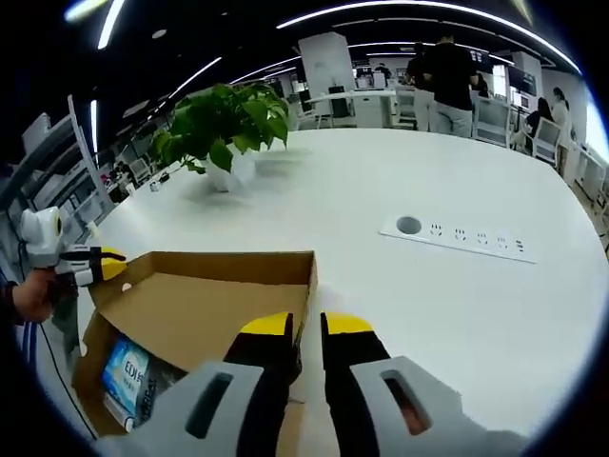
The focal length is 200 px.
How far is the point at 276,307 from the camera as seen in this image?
0.205 meters

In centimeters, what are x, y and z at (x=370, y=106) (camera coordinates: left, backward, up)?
(-90.6, -232.9, 165.3)

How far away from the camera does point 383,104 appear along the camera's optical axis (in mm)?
2321

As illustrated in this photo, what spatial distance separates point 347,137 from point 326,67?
5003mm

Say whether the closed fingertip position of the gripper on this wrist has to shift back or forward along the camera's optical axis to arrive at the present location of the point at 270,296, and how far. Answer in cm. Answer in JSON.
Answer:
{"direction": "forward", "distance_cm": 9.4}

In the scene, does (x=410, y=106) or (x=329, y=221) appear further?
(x=410, y=106)

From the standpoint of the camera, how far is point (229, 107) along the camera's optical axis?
36.4 centimetres

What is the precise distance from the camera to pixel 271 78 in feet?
14.946

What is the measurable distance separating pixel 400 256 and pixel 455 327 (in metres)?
0.121

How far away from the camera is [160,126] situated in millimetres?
4242

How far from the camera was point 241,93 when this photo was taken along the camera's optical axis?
1.209 feet

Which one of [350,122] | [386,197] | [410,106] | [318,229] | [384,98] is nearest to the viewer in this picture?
[318,229]

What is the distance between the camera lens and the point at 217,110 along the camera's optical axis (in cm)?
34.7

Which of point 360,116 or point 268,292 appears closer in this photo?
point 268,292

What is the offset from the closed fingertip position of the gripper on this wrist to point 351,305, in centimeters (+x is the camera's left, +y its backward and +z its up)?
(-4.0, -8.0, -3.4)

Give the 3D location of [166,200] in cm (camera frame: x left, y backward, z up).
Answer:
(53.0, -63.2, 9.4)

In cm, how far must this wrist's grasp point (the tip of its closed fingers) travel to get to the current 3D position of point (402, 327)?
11.2

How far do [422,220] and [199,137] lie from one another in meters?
0.465

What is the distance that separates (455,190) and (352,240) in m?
0.253

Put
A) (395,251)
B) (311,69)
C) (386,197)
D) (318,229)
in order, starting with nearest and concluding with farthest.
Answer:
(395,251), (318,229), (386,197), (311,69)

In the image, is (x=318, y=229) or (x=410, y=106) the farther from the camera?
(x=410, y=106)

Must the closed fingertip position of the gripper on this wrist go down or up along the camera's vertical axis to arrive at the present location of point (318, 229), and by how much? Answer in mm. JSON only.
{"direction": "up", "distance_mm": 48}

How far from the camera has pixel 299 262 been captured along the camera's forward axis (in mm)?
223

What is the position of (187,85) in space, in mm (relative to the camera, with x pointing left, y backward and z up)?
(3366, -3953, 4011)

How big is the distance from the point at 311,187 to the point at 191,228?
296 millimetres

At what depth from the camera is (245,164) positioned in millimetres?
503

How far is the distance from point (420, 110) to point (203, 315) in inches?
105.62
